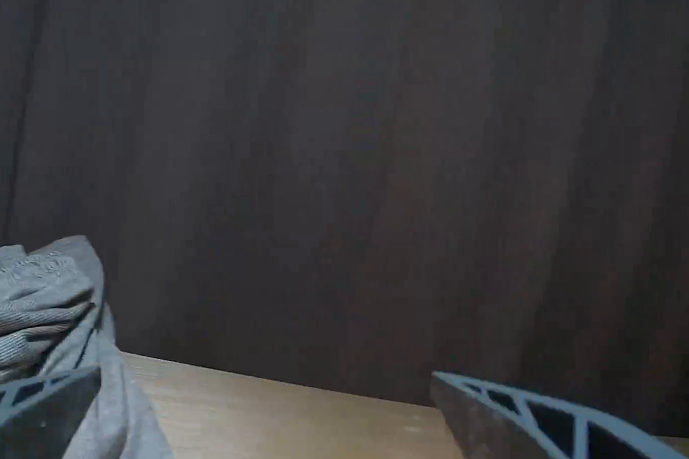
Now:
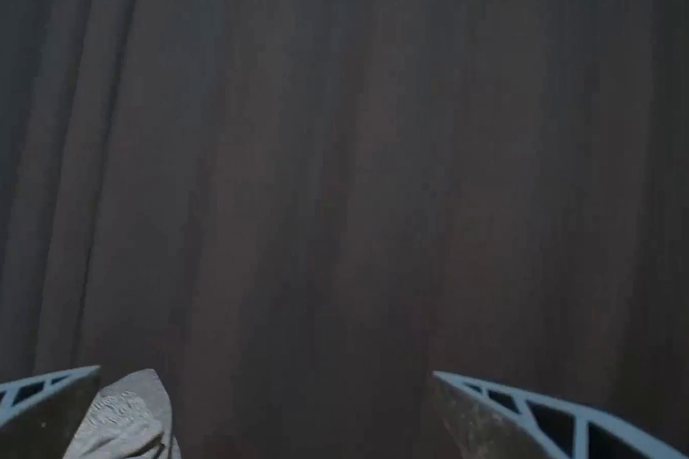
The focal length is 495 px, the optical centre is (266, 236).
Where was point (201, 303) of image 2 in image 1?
[140, 195]
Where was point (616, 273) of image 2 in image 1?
[553, 186]
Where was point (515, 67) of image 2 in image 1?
out of view
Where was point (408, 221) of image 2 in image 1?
[355, 121]
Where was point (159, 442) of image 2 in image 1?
[88, 299]
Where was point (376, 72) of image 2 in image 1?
out of view
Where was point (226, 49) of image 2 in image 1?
out of view
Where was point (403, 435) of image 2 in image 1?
[337, 331]
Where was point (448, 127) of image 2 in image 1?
[402, 27]
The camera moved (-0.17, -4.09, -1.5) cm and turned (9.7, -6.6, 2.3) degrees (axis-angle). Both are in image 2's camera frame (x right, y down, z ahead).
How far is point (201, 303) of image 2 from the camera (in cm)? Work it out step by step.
Same point in image 1: (140, 195)
Lens distortion: small
Without the rotation = (140, 195) rotated by (-9.7, 6.6, -2.3) degrees = (199, 283)
Parallax in y = 283 - 303 = -20 px
Pixels from centre = 283 - 236 = 47 px
Depth = (focal length · move down - pixels from centre · move ahead) / parallax = (495 · (-4.09) - 47 · (-1.5)) / (-20) = (-2024.55 - (-70.5)) / (-20) = -1954.05 / (-20) = 97.7 cm
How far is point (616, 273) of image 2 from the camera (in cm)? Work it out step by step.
Same point in image 1: (553, 186)
Lens distortion: too large to triangulate
Estimated depth ≈ 87.3 cm
